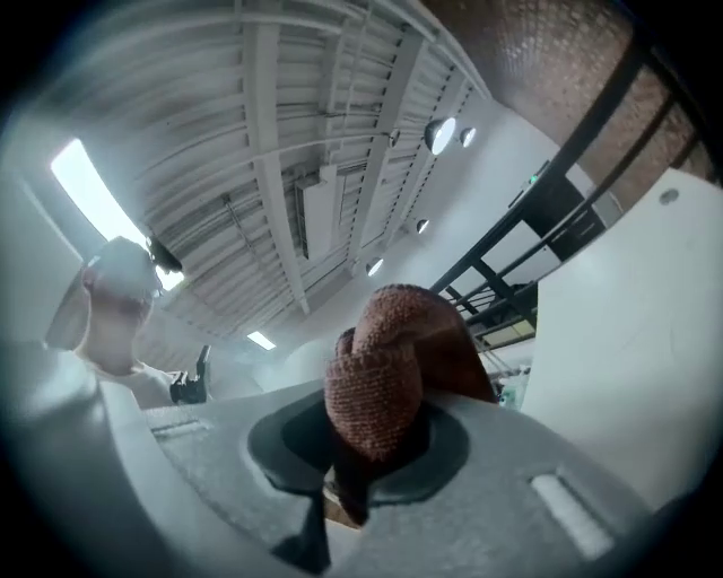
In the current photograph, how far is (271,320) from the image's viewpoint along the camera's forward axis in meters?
3.968

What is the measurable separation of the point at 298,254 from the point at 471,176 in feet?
16.024

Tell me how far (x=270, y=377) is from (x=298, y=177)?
14.730 feet

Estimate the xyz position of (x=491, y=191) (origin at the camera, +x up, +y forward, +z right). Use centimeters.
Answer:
(275.4, 360.5, 347.7)

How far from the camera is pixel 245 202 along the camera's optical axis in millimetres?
1551

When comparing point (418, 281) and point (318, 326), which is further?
point (418, 281)

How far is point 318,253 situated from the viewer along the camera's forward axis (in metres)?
2.949

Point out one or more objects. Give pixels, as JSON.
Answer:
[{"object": "cloth", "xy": [389, 373]}]

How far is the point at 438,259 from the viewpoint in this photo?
6.087 m

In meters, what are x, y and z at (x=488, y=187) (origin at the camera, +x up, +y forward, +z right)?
(2.841, 3.604, 3.378)

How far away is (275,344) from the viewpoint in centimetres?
341.2

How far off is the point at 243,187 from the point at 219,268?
1.076m

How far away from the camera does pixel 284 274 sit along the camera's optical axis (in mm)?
3116

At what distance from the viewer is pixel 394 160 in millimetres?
3035

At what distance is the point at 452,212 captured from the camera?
4.741 meters

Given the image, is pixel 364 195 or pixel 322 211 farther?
pixel 364 195

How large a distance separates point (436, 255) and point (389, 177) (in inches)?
148.28

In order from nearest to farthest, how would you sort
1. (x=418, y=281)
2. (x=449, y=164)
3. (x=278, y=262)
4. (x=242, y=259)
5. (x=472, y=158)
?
(x=242, y=259), (x=278, y=262), (x=472, y=158), (x=449, y=164), (x=418, y=281)
